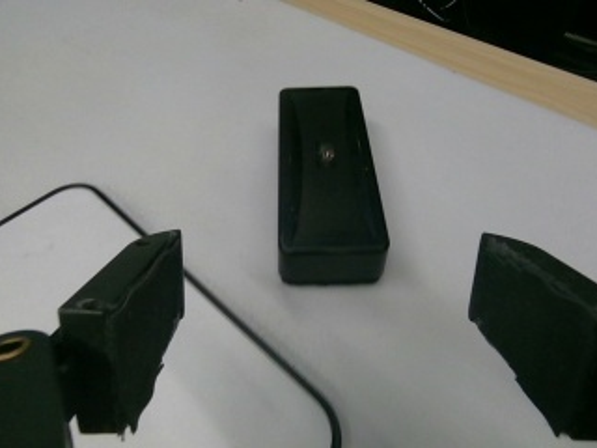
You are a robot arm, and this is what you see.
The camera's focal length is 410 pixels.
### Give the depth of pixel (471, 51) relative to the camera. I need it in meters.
roughly 0.37 meters

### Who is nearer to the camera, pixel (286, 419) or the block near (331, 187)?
pixel (286, 419)

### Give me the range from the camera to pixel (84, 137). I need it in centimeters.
roughly 27 centimeters

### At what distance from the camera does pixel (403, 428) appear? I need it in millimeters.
roughly 157 millimeters

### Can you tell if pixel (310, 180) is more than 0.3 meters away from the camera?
no

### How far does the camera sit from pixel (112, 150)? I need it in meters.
roughly 0.26 meters

